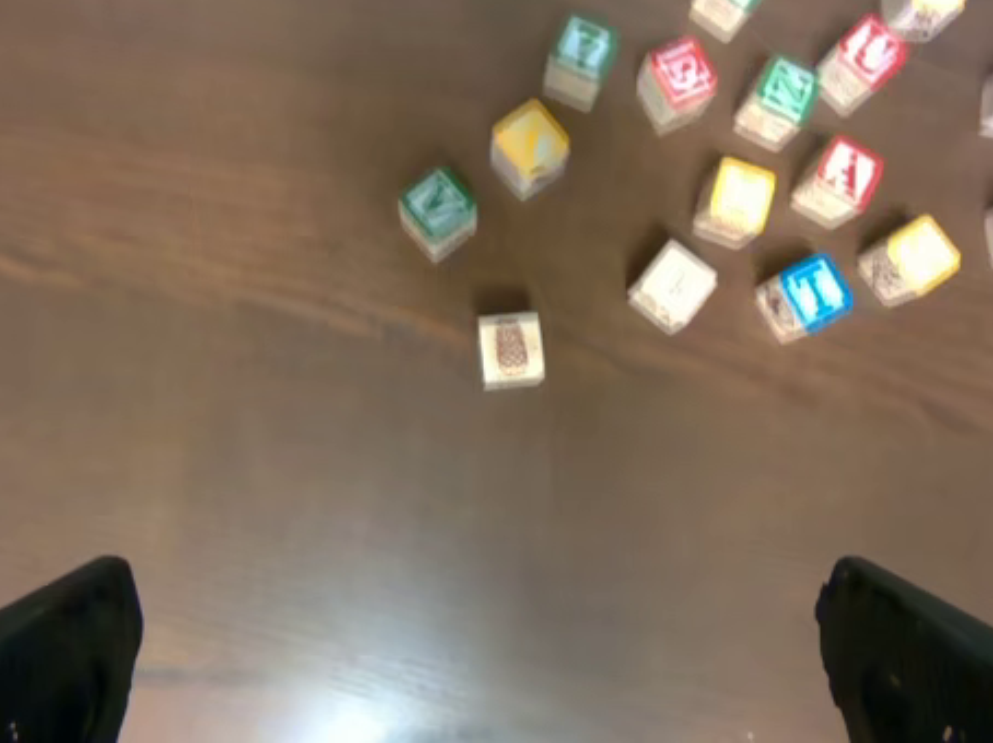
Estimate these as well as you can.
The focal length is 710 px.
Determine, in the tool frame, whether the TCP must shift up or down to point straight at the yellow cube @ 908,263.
Down.
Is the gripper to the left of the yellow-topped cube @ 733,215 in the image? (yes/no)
Yes.
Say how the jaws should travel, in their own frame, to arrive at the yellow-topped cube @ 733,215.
Right: 13.5 centimeters, down: 2.7 centimeters, forward: 29.3 centimeters.
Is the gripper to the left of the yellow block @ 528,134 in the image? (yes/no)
Yes.
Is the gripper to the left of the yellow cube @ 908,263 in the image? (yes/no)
Yes.
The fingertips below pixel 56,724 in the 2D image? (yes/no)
No.
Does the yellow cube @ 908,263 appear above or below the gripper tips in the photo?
Above.
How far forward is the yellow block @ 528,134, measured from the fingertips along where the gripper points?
31.2 centimeters.
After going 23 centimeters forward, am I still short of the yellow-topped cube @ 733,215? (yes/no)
Yes.
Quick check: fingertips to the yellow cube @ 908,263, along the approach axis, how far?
28.1 centimeters.
